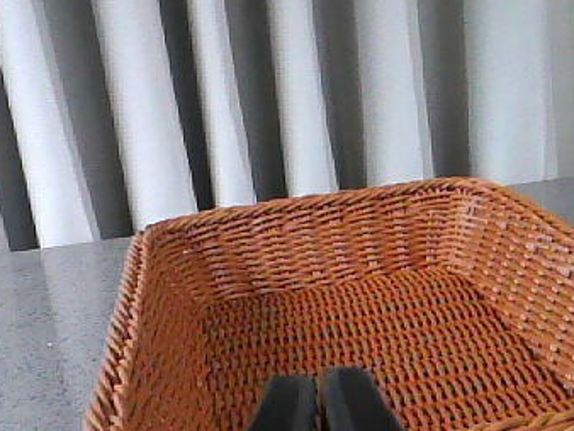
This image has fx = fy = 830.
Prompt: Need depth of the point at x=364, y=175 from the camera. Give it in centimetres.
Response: 79.3 cm.

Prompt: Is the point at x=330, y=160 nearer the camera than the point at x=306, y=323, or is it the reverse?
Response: The point at x=306, y=323.

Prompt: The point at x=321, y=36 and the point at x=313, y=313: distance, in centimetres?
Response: 32.8 cm.

